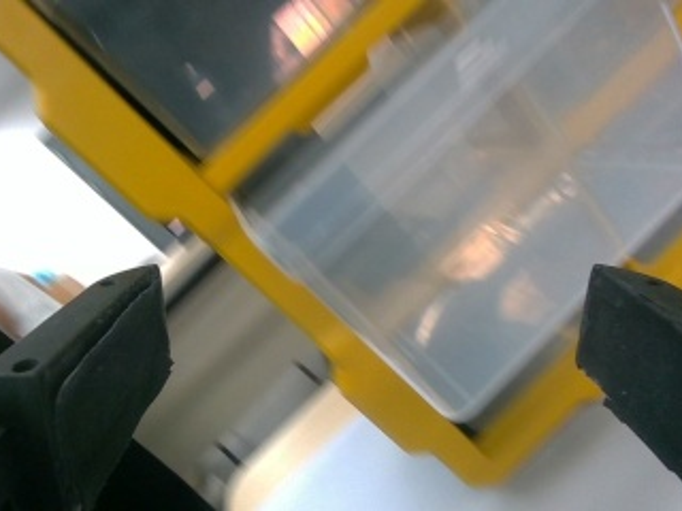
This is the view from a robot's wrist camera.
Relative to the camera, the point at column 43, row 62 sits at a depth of 6 in.
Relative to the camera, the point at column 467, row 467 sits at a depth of 9 in.
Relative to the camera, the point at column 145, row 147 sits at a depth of 6 in.
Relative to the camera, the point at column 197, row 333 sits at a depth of 54 in.
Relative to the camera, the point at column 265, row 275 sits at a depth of 7 in.
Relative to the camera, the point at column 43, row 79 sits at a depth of 6 in.
